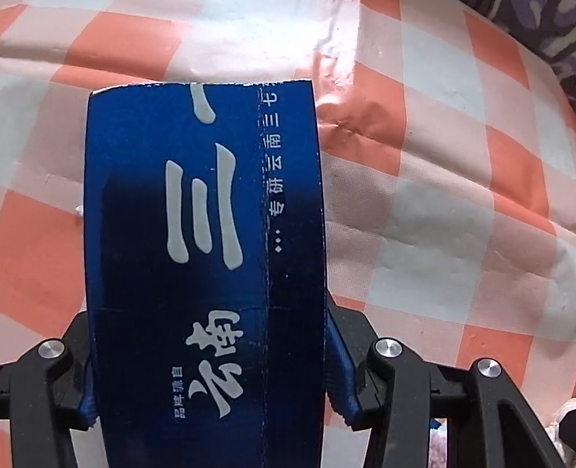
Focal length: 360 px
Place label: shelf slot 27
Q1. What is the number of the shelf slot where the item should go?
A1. The item should go in shelf slot 27.

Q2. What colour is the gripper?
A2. The gripper is black.

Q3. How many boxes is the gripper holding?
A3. The gripper is holding one box.

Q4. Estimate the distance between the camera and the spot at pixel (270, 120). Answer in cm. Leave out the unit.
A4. 7.9

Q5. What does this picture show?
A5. A gripper is holding a dark blue box with Chinese writing above a checked cloth.

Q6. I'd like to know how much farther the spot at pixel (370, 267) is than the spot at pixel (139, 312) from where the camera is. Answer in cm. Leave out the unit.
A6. 8.2

